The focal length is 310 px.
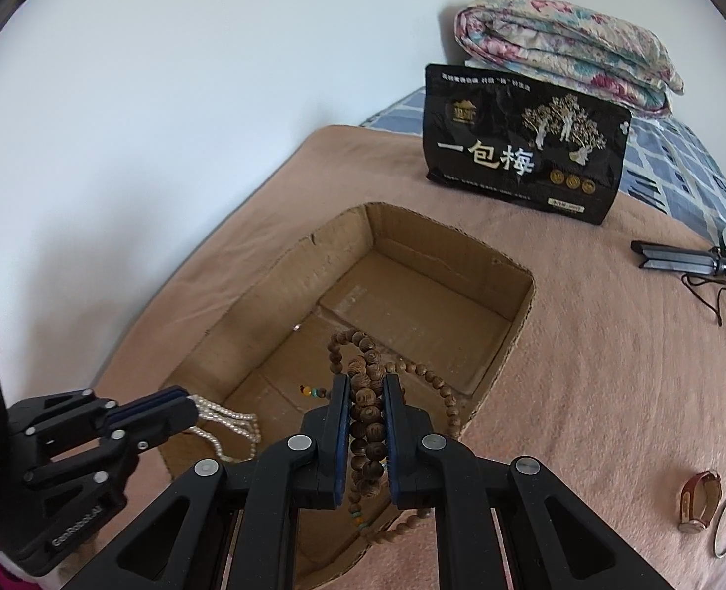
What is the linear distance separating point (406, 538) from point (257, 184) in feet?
1.557

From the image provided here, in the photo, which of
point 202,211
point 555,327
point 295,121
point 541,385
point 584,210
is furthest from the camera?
point 295,121

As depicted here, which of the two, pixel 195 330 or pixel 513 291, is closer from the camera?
pixel 513 291

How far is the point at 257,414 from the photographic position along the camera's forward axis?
0.216 metres

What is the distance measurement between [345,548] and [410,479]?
14.7 cm

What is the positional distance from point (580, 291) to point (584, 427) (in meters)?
0.130

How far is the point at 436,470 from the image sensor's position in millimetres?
69

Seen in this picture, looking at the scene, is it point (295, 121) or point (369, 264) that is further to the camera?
point (295, 121)

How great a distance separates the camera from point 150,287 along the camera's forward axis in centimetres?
33.8

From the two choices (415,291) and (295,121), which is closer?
(415,291)

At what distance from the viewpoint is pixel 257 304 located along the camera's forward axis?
0.754ft

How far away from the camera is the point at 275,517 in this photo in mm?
50

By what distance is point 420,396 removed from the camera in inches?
8.04

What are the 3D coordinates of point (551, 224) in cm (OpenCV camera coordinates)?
(21.4, -8.2, 29.2)

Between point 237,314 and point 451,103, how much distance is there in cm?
30.0

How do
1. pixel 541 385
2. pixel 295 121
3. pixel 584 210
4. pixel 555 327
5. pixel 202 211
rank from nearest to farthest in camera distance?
pixel 541 385
pixel 555 327
pixel 584 210
pixel 202 211
pixel 295 121

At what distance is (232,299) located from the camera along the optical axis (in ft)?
0.976

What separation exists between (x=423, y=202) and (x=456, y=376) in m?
0.213

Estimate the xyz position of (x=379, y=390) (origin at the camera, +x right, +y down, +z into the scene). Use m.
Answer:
(0.006, 0.035, 0.108)

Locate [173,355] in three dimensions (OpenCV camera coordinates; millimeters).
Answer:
(-199, 61, 271)

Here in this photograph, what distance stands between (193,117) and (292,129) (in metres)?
0.179

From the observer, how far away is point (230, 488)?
0.204ft

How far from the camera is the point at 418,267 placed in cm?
27.2
